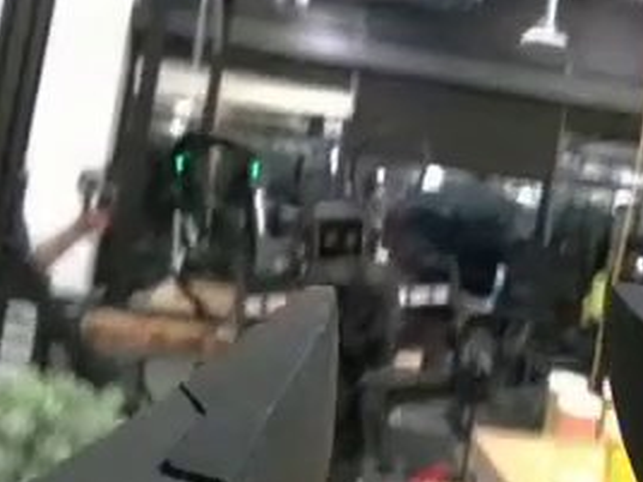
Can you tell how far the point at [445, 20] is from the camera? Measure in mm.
4326 millimeters.
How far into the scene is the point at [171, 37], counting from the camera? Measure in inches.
137.4 inches.
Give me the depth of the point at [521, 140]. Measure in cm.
437.1 centimeters.
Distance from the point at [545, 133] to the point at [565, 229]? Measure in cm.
56.6 centimeters.
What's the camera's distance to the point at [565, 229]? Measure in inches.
170.5 inches.
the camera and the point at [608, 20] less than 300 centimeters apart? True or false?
False.
